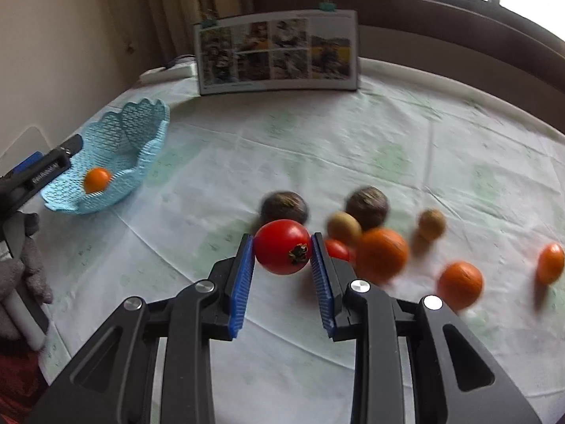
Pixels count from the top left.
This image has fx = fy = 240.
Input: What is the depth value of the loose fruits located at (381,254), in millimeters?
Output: It's roughly 146 mm from the lens.
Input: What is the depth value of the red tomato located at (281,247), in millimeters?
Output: It's roughly 106 mm from the lens.
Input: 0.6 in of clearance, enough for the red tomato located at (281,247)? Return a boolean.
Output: False
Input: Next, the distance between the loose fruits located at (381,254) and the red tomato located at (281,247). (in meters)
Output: Just about 0.079 m.
